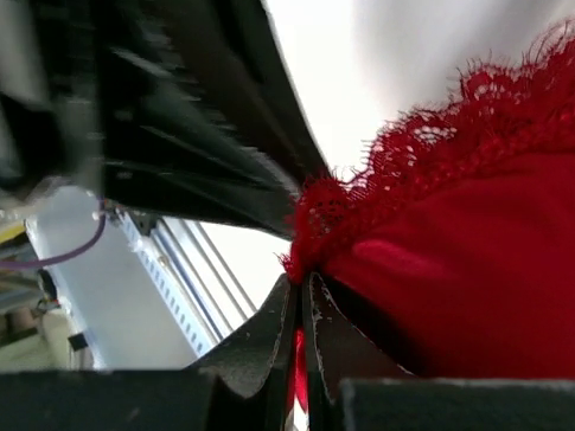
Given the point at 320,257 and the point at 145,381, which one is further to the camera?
the point at 320,257

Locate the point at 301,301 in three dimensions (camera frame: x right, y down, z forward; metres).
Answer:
(0.004, 0.022, 0.117)

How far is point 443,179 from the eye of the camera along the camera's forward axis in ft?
0.43

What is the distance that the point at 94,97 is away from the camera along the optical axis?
0.351ft

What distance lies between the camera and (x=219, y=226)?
35.7 cm

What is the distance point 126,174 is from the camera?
14.2 centimetres

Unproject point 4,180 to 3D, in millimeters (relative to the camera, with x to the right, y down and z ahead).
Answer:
(-75, -9, 127)

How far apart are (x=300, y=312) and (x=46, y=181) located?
8.2 cm

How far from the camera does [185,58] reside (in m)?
0.10

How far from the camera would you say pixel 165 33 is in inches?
3.58

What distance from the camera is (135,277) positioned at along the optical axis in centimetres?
52.8

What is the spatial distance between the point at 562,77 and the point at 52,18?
13.3 centimetres

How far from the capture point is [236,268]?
1.157 ft

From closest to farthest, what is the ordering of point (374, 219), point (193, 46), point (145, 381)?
1. point (145, 381)
2. point (193, 46)
3. point (374, 219)

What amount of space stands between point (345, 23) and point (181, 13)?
138 mm

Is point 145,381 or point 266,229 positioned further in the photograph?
point 266,229

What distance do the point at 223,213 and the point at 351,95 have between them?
0.10 meters

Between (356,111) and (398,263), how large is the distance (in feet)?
0.35

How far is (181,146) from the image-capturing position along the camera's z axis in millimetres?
137

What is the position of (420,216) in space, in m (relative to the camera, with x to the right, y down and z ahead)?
(0.039, 0.000, 0.134)

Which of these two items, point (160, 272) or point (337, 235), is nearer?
point (337, 235)

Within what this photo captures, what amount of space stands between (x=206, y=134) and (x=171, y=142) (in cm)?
1.4

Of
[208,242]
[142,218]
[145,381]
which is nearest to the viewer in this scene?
[145,381]
